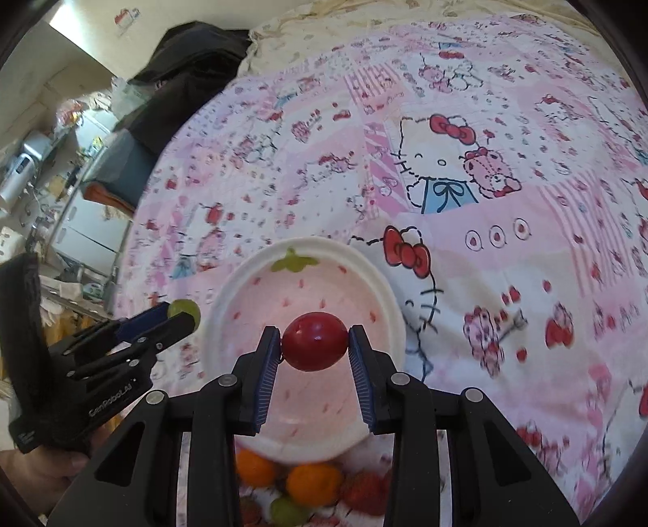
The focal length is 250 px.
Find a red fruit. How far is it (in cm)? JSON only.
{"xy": [315, 348], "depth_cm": 11.2}
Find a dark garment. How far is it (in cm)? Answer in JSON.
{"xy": [190, 77], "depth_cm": 63.5}
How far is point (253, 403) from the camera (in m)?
0.07
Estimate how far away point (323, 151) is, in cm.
28.7
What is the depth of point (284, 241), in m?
0.24
